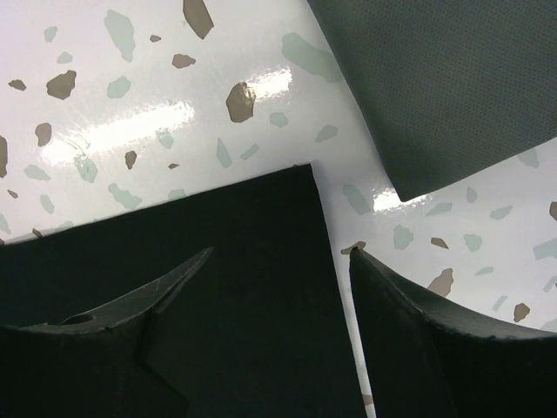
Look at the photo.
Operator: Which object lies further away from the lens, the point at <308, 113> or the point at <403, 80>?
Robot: That would be the point at <308, 113>.
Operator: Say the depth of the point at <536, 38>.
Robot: The point at <536, 38> sits about 126 millimetres away.
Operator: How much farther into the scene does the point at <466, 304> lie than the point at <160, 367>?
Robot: 113 millimetres behind.
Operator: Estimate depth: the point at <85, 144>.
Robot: Approximately 178 millimetres.
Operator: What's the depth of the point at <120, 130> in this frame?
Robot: Maybe 174 millimetres.
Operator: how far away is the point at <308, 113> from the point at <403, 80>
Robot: approx 46 millimetres
